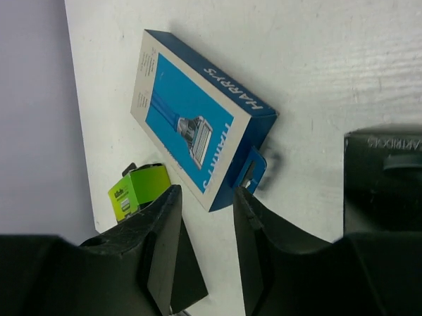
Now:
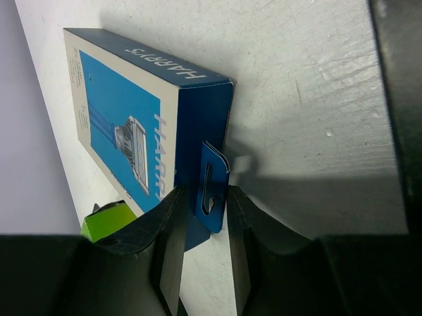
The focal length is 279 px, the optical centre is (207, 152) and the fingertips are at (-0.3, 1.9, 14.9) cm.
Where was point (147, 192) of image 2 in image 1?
[200, 167]
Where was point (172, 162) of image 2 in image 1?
[231, 155]
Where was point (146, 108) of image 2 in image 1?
[218, 117]
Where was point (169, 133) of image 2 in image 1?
[234, 138]
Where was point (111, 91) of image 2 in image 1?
[186, 92]
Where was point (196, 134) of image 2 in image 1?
[250, 142]
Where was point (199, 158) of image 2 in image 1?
[246, 156]
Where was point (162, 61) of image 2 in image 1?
[232, 87]
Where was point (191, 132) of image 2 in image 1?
[248, 138]
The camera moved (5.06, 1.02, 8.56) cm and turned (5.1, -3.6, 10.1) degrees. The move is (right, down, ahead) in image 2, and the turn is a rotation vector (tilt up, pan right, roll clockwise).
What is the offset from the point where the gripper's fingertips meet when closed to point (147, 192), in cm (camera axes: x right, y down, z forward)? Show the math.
Match in image 1: (200, 167)
Lens distortion: small
With the camera's turn undone = (200, 167) rotated by (-5.1, 3.6, -10.1) degrees = (222, 191)
Disparity in x = 222 - 147 = 75 px
Pixels from centre = 222 - 207 = 15 px
Depth = (focal length * move right - pixels from centre * move ahead) / disparity = (279 * 5.06 - 15 * 8.56) / 75 = (1411.74 - 128.4) / 75 = 1283.34 / 75 = 17.1 cm
Right of the camera = (x - centre x) * depth / focal length = (147 - 207) * 17.1 / 279 = -3.7 cm
Down from the camera = (y - centre y) * depth / focal length = (192 - 152) * 17.1 / 279 = 2.5 cm
From the fingertips = (right, down, depth) - fingertips = (-3.7, 2.5, 17.1) - (-0.3, 1.9, 14.9) = (-3.4, 0.6, 2.2) cm
Is that point where the fingertips would close? no
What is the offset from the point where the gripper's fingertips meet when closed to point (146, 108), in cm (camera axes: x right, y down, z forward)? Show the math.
Match in image 1: (218, 117)
Lens distortion: small
With the camera's turn undone = (218, 117) rotated by (-5.1, 3.6, -10.1) degrees = (231, 139)
Disparity in x = 231 - 146 = 85 px
Pixels from centre = 231 - 207 = 24 px
Depth = (focal length * move right - pixels from centre * move ahead) / disparity = (279 * 5.06 - 24 * 8.56) / 85 = (1411.74 - 205.44) / 85 = 1206.3 / 85 = 14.2 cm
Right of the camera = (x - centre x) * depth / focal length = (146 - 207) * 14.2 / 279 = -3.1 cm
Down from the camera = (y - centre y) * depth / focal length = (108 - 152) * 14.2 / 279 = -2.2 cm
From the fingertips = (right, down, depth) - fingertips = (-3.1, -2.2, 14.2) - (-0.3, 1.9, 14.9) = (-2.8, -4.1, -0.7) cm
Is that point where the fingertips would close? no
